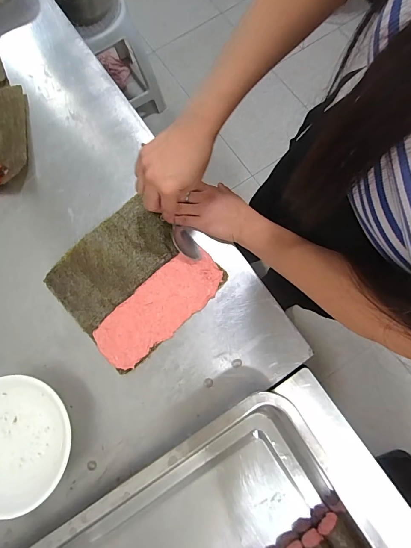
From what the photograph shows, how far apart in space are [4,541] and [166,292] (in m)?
0.354

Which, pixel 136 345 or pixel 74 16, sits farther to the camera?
pixel 74 16

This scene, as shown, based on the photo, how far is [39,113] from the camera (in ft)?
1.602

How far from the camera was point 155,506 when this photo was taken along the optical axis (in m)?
0.404

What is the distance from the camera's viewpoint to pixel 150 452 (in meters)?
0.419

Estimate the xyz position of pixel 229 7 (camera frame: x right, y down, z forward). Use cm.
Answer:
(11.2, -131.9, 147.6)

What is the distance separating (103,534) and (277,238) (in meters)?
0.407

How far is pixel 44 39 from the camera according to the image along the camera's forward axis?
0.513 m

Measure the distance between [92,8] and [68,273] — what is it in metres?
0.908

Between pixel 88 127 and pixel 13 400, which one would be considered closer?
pixel 13 400

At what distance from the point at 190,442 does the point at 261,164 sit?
120.6cm

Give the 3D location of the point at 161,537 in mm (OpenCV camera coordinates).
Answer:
(-55, 303, 398)

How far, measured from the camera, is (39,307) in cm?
44.3

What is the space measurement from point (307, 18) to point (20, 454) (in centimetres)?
58.0

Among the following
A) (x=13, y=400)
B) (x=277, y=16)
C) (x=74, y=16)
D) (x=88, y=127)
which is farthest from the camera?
(x=74, y=16)

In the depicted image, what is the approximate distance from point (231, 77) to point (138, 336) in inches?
12.91

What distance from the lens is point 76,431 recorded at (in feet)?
1.369

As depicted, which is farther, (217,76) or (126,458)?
(126,458)

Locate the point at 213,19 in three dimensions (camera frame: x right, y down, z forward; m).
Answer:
(0.031, -1.237, 1.446)

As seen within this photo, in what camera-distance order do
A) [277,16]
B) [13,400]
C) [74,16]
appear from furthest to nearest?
1. [74,16]
2. [13,400]
3. [277,16]

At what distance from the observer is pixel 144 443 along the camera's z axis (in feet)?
1.374

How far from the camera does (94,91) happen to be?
49.9 centimetres

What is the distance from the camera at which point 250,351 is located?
44.1 cm
